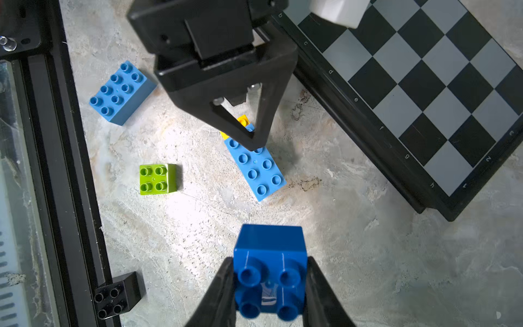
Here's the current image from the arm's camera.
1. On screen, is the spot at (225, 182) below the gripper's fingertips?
no
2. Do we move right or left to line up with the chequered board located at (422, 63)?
right
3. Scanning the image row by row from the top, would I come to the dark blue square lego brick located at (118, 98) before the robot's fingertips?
yes
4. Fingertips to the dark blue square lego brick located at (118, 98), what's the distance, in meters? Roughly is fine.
0.23 m
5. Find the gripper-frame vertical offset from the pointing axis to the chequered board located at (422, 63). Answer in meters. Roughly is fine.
up by 0.09 m
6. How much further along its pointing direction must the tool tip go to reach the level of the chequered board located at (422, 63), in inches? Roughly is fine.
6 in
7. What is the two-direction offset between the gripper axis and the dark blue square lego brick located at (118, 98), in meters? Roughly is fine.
left by 0.17 m, up by 0.06 m
